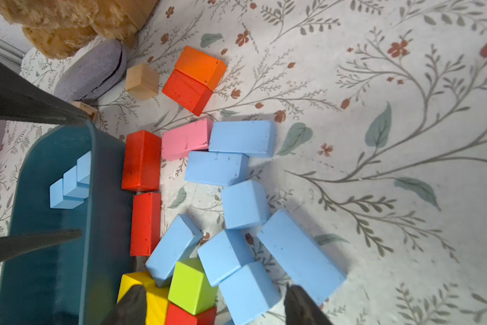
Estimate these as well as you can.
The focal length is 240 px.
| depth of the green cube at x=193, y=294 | 19.3 cm |
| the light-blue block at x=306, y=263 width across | 2.9 cm |
